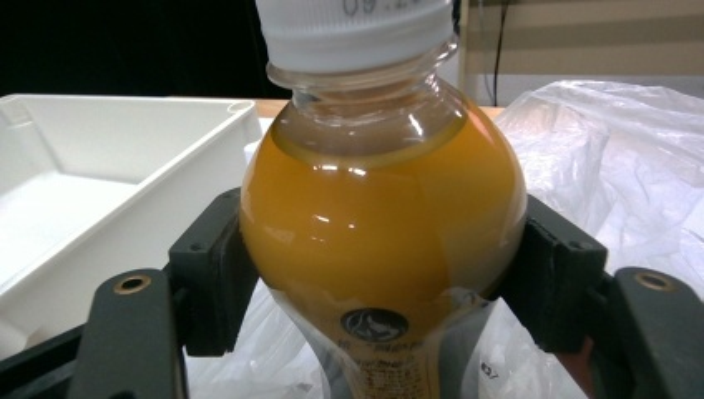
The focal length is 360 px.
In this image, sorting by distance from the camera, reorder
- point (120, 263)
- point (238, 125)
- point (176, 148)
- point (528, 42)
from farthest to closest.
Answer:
point (528, 42), point (176, 148), point (238, 125), point (120, 263)

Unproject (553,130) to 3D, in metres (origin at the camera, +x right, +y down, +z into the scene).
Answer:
(0.180, -0.061, 0.319)

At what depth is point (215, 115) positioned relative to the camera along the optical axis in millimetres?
264

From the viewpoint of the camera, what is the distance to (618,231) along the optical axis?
21.1 centimetres

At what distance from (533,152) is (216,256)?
0.286 m

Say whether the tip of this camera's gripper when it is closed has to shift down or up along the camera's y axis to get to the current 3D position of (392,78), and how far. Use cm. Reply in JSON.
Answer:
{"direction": "up", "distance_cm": 2.7}

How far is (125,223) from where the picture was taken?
169mm

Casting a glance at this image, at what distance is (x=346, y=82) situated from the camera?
62mm

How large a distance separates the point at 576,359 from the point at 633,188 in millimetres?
220

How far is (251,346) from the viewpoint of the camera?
190mm

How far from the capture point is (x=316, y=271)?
0.209ft

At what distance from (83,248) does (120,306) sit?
11.7 centimetres

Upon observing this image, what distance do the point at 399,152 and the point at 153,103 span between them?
283 millimetres

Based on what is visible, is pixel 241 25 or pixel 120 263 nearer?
pixel 120 263

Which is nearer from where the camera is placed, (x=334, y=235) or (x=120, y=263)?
(x=334, y=235)

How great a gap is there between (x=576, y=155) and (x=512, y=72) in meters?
1.213

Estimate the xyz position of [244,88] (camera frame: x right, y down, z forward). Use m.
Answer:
(-0.413, -0.428, 1.402)

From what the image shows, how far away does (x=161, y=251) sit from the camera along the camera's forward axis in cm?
19.5

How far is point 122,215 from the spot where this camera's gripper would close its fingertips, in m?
0.127

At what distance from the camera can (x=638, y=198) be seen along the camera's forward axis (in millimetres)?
232

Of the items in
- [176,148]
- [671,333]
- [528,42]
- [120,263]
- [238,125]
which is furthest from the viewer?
[528,42]

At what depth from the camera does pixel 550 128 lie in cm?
32.3

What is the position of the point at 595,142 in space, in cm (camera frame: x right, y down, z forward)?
(19.8, -4.6, 29.1)

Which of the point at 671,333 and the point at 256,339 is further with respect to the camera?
the point at 256,339

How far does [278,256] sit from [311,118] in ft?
0.089

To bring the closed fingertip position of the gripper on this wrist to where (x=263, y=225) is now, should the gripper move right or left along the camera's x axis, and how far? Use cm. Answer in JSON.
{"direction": "left", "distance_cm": 2.6}

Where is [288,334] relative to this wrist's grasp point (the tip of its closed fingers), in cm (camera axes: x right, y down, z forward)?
(-4.2, 6.6, 8.0)
